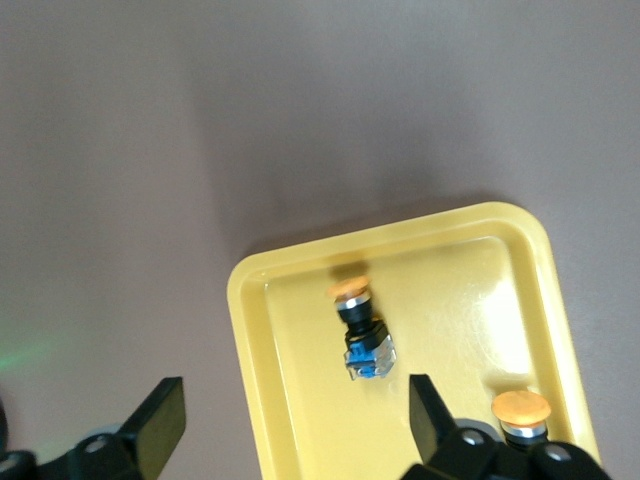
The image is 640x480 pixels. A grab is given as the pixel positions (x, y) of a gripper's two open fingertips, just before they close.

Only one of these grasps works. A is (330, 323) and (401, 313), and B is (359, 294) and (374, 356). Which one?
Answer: A

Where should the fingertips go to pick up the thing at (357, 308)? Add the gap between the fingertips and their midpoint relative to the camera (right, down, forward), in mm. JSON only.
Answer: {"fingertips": [[337, 332], [397, 318]], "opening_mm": 54, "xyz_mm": [38, 71, 327]}

